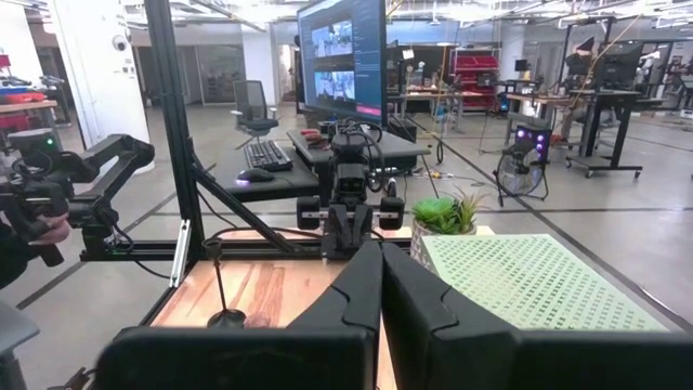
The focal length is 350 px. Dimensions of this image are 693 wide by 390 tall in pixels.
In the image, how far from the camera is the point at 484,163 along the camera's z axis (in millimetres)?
4318

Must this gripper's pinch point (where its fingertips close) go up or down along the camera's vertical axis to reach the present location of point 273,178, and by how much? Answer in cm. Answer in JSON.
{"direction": "up", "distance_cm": 8.0}

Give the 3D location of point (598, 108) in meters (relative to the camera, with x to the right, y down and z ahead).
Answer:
(2.922, -1.019, 4.059)

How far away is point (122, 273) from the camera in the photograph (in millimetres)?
2247

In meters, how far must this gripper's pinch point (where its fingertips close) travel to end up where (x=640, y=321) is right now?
0.46

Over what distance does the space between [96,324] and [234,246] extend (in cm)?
146.5

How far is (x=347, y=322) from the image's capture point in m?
0.06

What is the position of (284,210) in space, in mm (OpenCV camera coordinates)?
(-487, 110, 2732)

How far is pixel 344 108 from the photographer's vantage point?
1273 millimetres

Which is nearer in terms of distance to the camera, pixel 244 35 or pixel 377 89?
pixel 377 89

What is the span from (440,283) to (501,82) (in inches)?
221.89

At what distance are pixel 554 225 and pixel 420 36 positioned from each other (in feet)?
11.10

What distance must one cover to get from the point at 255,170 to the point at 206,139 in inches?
129.11

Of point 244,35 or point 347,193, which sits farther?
point 244,35

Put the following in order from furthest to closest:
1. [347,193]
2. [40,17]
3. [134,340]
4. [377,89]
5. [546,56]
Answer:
1. [546,56]
2. [40,17]
3. [377,89]
4. [347,193]
5. [134,340]

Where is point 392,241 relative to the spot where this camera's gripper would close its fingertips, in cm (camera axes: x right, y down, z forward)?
(10.3, 9.3, 77.6)

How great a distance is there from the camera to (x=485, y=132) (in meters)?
5.33

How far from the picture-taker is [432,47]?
4.92 meters

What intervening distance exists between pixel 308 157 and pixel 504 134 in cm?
474.9

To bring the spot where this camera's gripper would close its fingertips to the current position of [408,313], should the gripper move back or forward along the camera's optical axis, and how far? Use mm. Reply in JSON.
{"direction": "back", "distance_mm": 39}

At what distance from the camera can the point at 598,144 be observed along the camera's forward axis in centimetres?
455.7

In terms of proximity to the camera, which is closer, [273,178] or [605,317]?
[605,317]

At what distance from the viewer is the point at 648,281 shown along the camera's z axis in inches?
83.64

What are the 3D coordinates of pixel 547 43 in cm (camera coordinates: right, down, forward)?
(273.8, -208.6, 477.4)

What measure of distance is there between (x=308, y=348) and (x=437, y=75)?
17.909 ft

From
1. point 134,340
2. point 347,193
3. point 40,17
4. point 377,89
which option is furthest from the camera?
point 40,17

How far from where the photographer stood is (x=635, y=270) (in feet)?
7.35
